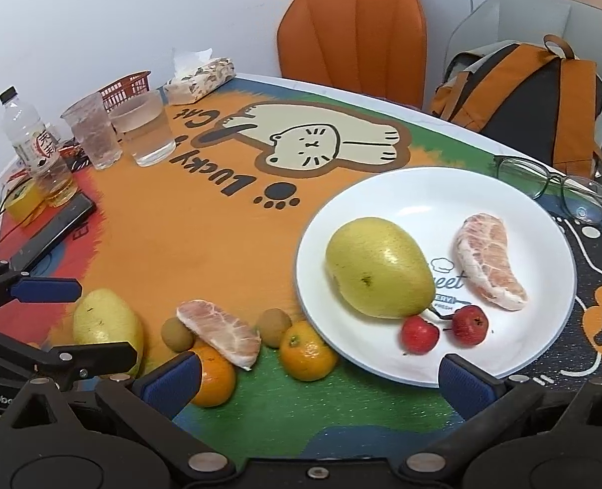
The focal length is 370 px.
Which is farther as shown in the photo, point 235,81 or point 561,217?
point 235,81

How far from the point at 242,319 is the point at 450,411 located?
0.17 m

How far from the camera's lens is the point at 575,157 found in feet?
1.52

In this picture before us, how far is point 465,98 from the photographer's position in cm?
60.5

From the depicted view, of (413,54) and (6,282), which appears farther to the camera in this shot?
(413,54)

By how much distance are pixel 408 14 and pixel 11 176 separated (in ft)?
3.41

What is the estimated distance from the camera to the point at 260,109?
0.60 meters

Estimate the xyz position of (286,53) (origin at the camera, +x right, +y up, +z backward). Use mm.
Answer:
(-53, 615, -1082)

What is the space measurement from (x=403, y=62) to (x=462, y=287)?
2.945 ft

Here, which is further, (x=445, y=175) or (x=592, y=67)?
(x=592, y=67)

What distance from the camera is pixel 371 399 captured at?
22.3 centimetres

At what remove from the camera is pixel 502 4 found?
1.963 feet

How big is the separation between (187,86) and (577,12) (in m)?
0.82

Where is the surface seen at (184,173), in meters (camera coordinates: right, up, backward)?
(-0.160, 0.099, -0.491)

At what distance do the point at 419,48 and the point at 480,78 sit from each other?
368 mm

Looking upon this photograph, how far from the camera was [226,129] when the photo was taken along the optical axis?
567 millimetres

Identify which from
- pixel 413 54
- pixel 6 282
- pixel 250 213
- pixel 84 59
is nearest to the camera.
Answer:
pixel 6 282

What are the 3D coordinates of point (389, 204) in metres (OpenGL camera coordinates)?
(0.076, 0.035, -0.316)

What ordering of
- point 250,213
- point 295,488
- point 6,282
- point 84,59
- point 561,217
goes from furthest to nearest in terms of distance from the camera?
point 84,59
point 250,213
point 561,217
point 6,282
point 295,488

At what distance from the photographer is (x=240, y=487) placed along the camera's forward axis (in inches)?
1.92

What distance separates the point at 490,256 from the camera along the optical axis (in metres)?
0.25

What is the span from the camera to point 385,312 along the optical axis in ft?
0.76

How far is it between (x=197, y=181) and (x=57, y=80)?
2.086 ft
